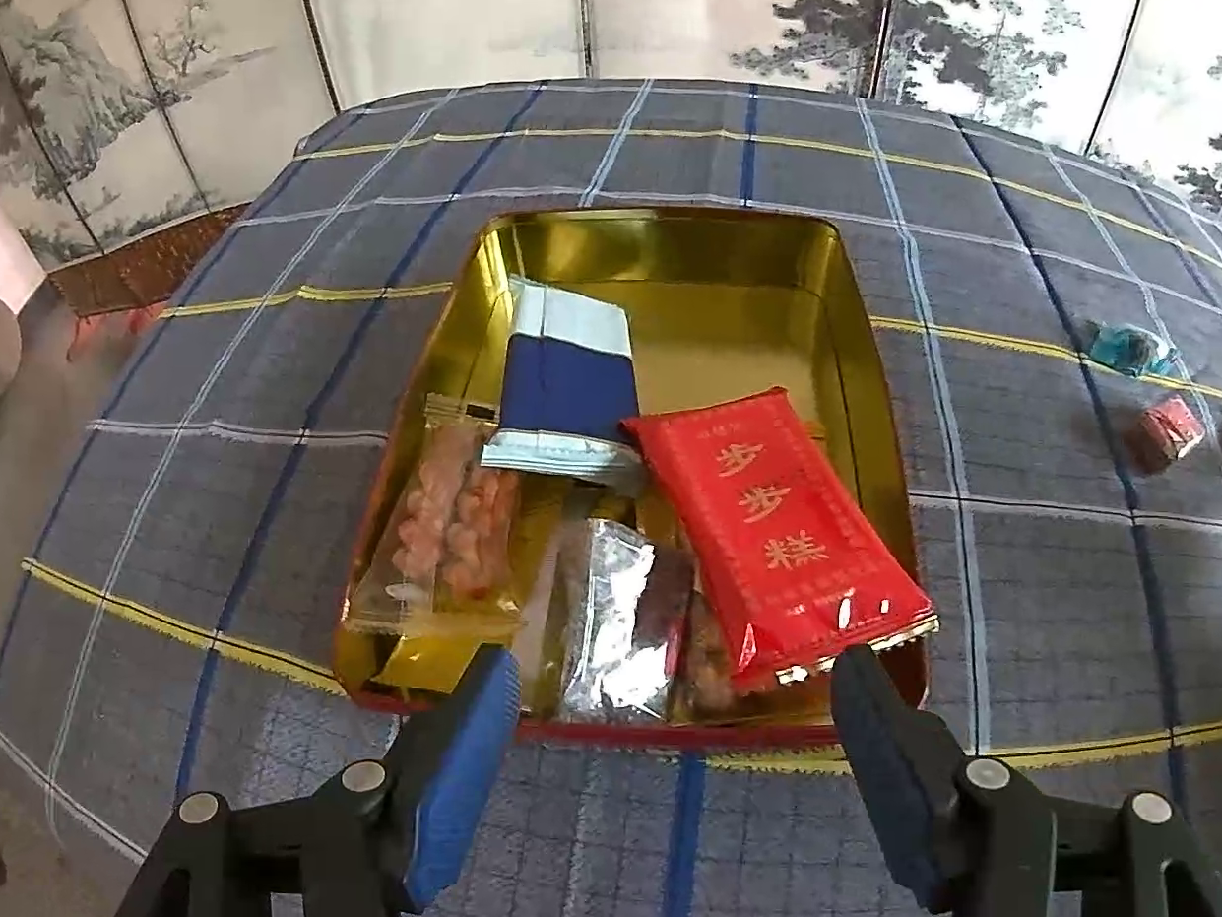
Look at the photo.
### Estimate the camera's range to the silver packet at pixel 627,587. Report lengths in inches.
6.9 inches.

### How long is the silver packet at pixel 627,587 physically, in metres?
0.055 metres.

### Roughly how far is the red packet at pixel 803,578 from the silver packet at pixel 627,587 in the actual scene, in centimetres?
5.0 centimetres.

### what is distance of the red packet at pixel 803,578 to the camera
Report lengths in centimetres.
16.1 centimetres.

